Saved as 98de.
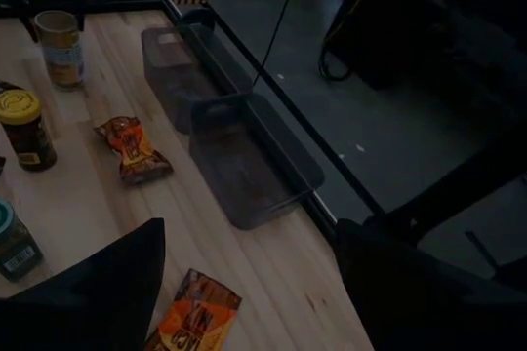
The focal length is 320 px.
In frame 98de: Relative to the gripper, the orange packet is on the left.
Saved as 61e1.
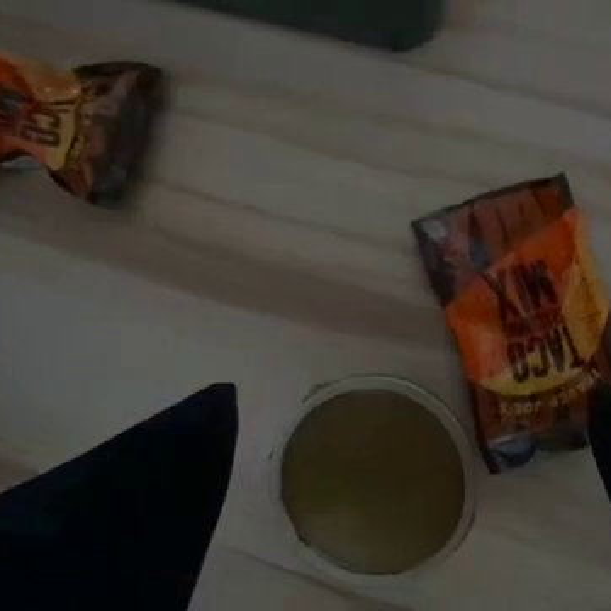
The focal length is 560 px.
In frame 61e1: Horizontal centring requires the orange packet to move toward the left.
